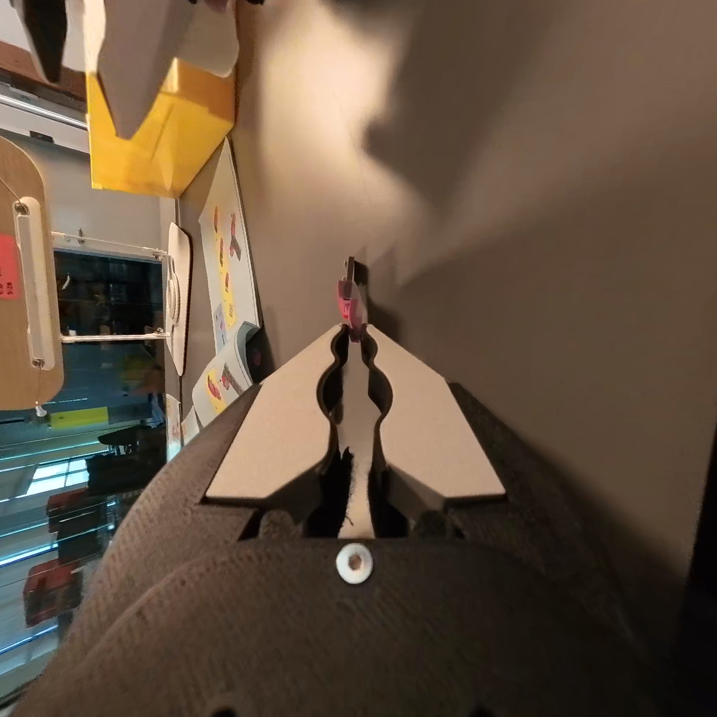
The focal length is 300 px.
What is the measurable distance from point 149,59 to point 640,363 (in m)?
0.204

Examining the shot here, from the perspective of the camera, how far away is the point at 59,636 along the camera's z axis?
2.642 meters

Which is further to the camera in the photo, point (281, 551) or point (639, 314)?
point (639, 314)

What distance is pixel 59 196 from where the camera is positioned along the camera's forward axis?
2.953 m

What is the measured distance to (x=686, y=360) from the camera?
0.071 meters

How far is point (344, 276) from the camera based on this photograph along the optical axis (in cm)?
16.6

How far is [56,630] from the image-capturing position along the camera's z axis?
9.645 feet

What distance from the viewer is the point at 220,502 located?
6.3 centimetres

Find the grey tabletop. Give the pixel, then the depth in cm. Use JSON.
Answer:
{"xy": [504, 271], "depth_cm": 10.1}

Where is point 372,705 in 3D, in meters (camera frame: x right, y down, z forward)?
(0.002, 0.043, 0.037)

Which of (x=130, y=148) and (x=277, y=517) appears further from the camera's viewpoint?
(x=130, y=148)

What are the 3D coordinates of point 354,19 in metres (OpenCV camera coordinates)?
(-0.002, -0.171, 0.152)

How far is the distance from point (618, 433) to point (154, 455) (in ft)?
14.219

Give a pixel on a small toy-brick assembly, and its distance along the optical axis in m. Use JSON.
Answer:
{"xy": [351, 300], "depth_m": 0.139}

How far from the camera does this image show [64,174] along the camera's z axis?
9.700 ft

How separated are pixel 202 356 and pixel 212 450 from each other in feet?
1.225

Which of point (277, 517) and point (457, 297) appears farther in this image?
point (457, 297)

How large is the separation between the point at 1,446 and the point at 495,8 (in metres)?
6.705

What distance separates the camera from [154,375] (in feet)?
9.354
